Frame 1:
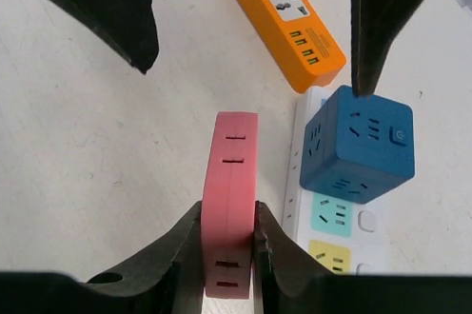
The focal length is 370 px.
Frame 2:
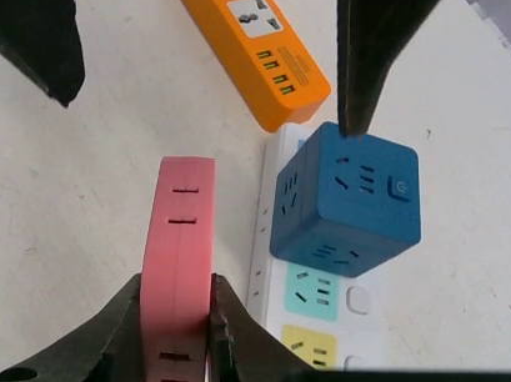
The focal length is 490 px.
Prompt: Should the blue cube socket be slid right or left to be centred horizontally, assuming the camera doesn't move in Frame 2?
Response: left

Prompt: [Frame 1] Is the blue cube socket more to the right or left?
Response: right

